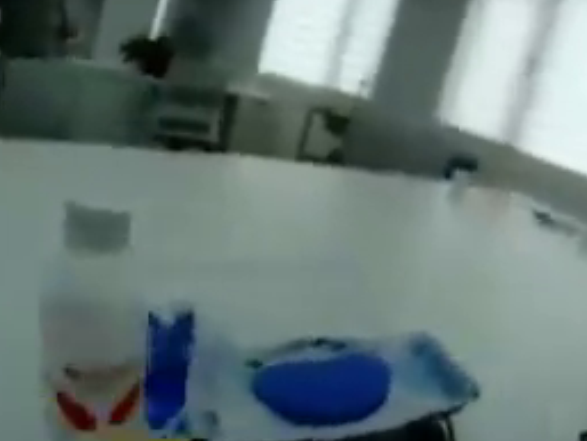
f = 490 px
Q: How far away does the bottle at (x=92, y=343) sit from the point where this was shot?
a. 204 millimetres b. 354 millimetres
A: a. 204 millimetres
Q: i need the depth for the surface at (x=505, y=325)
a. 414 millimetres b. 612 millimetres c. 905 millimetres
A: b. 612 millimetres
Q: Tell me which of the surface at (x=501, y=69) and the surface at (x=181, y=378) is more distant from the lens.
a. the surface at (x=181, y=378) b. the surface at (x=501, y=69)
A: b. the surface at (x=501, y=69)
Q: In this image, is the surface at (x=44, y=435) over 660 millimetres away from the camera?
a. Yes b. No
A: b. No
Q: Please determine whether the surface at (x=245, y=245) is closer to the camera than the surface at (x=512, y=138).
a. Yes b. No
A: a. Yes
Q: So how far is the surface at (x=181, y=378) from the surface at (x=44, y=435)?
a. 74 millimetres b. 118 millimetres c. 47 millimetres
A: b. 118 millimetres
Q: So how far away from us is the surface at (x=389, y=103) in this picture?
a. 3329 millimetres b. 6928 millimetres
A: a. 3329 millimetres
